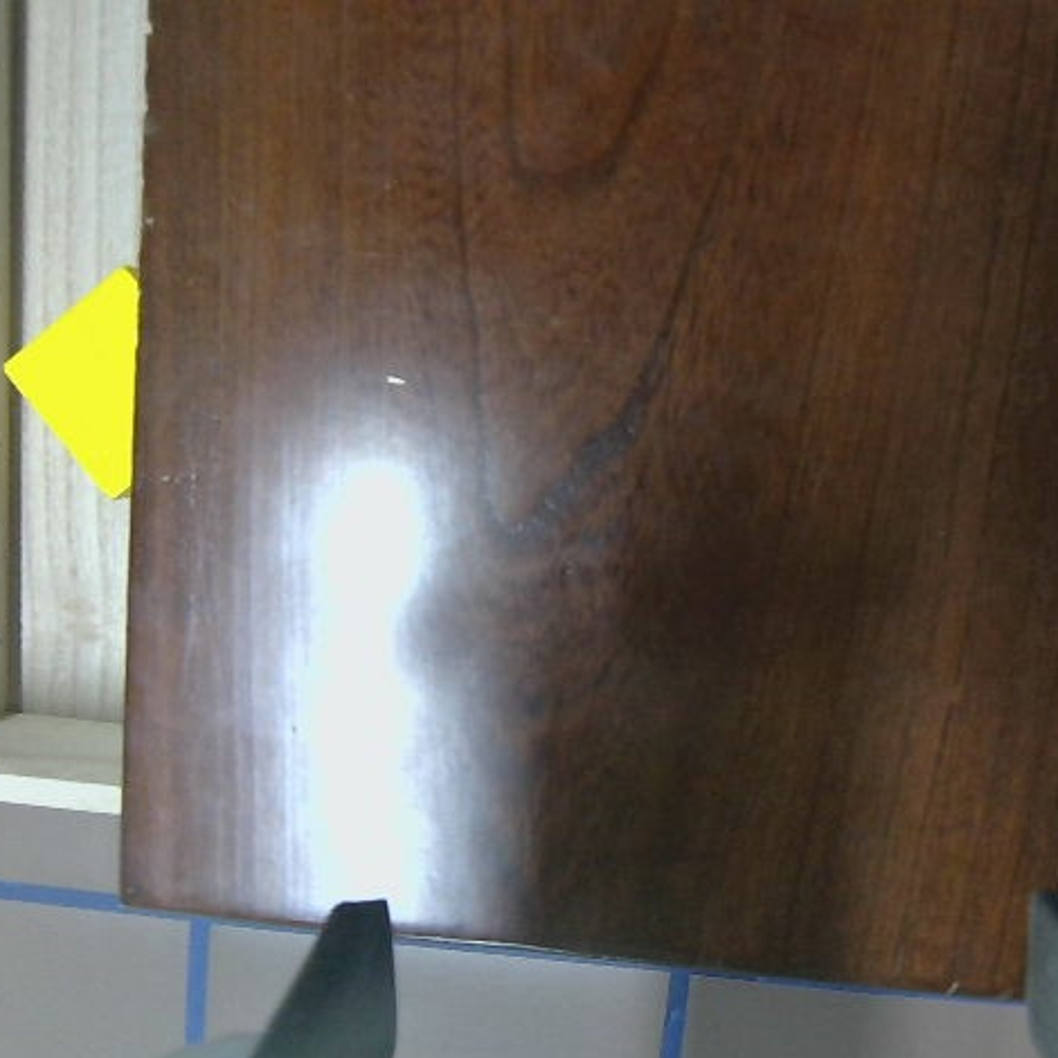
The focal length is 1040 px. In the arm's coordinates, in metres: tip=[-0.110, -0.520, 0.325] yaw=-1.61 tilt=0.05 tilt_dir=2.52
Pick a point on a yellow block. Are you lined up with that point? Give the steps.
Yellow block: pixel (73, 372)
Spot straight below the gripper: (682, 699)
Gap right in the image ~ -0.178 m
Gap up in the image ~ 0.086 m
Image right, in the arm's axes = (cos(yaw), sin(yaw)) = (cos(-1.61), sin(-1.61)) = (-0.039, -0.999)
Image up, in the arm's axes = (-sin(yaw), cos(yaw)) = (0.999, -0.039)
Move = gap right * image right + gap up * image up = -0.178 * (-0.039, -0.999) + 0.086 * (0.999, -0.039) = (0.093, 0.174) m
Goal = tip + move = (-0.110, -0.520) + (0.093, 0.174) = (-0.017, -0.346) m
Distance to move = sqrt(0.093**2 + 0.174**2) = 0.197 m
Lined up (within 0.02 m)? 0.197 >= 0.02, so no
